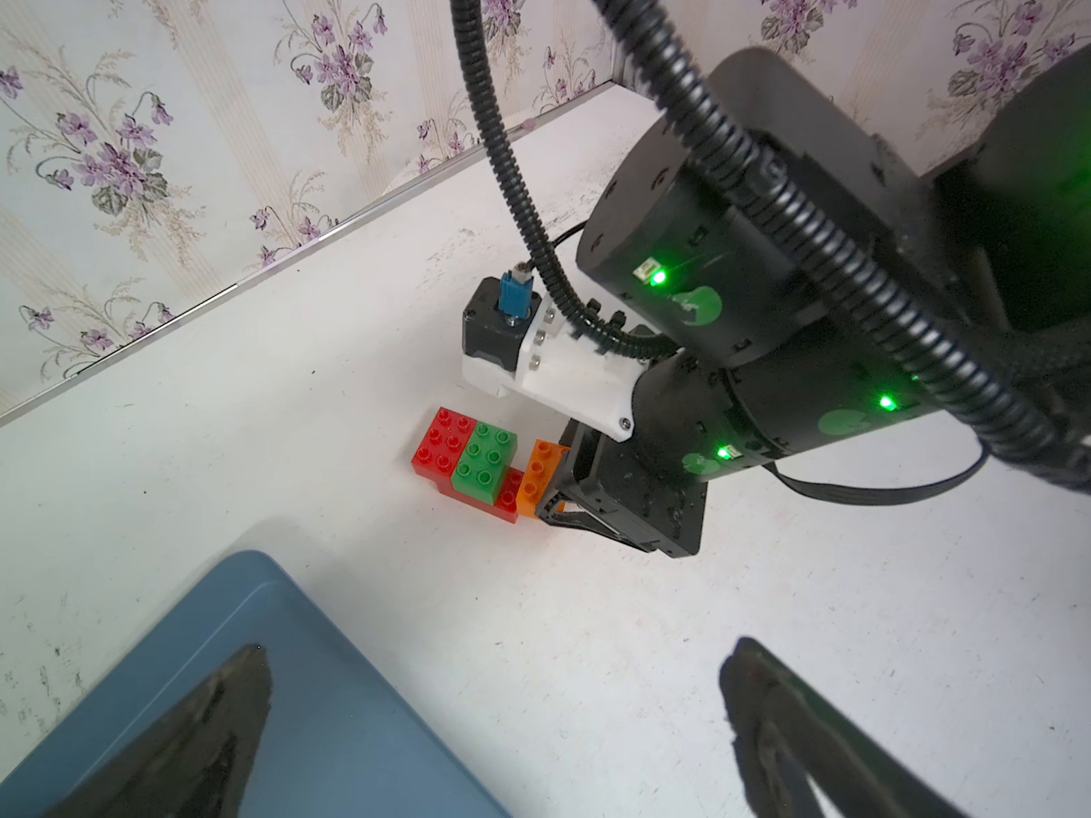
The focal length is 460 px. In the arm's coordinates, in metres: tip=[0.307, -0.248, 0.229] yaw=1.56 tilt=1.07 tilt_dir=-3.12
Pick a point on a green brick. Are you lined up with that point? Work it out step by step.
Green brick: pixel (491, 444)
Going straight down, the gripper lands at: (523, 711)
Offset right in the picture ≈ -0.018 m
Offset up in the picture ≈ 0.152 m
Picture right, in the arm's axes = (cos(yaw), sin(yaw)) = (cos(1.56), sin(1.56)) = (0.011, 1.000)
Picture up, in the arm's axes = (-sin(yaw), cos(yaw)) = (-1.000, 0.011)
Move = offset right × picture right + offset up × picture up = -0.018 × (0.011, 1.000) + 0.152 × (-1.000, 0.011) = (-0.152, -0.016) m
Target = tip + move = (0.307, -0.248) + (-0.152, -0.016) = (0.155, -0.264) m
Length of the move = √((-0.152)² + (-0.016)²) = 0.153 m
Lined up (within 0.02 m)? 0.153 ≥ 0.02, so no
